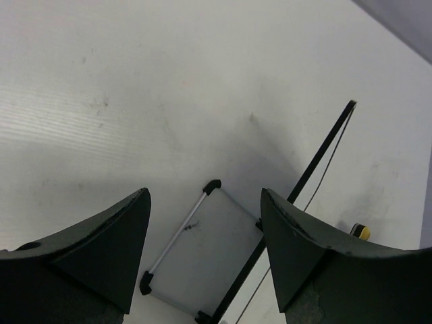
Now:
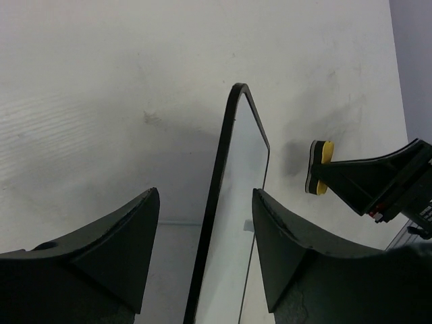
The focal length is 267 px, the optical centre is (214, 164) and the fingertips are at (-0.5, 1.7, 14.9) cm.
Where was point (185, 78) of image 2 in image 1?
[283, 107]
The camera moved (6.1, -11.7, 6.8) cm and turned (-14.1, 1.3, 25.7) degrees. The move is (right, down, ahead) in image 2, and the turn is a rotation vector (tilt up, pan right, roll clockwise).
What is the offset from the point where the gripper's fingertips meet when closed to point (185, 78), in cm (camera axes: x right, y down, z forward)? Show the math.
Match in image 1: (283, 107)
Lens distortion: small
Without the rotation = (283, 107) rotated by (14.1, -1.3, -25.7) degrees = (233, 9)
Disparity in y = 9 - 78 = -69 px
Pixels from centre = 9 - 164 = -155 px
Depth = (focal length * move down - pixels from centre * move ahead) / disparity = (267 * (-11.7) - (-155) * 6.8) / (-69) = (-3123.9 - (-1054)) / (-69) = -2069.9 / (-69) = 30.0 cm
Right of the camera = (x - centre x) * depth / focal length = (185 - 214) * 30.0 / 267 = -3.3 cm
Down from the camera = (y - centre y) * depth / focal length = (78 - 164) * 30.0 / 267 = -9.7 cm
From the fingertips = (right, down, depth) - fingertips = (-3.3, -9.7, 30.0) - (-0.5, 1.7, 14.9) = (-2.8, -11.4, 15.1) cm
Would closing now pinch that exact spot? no
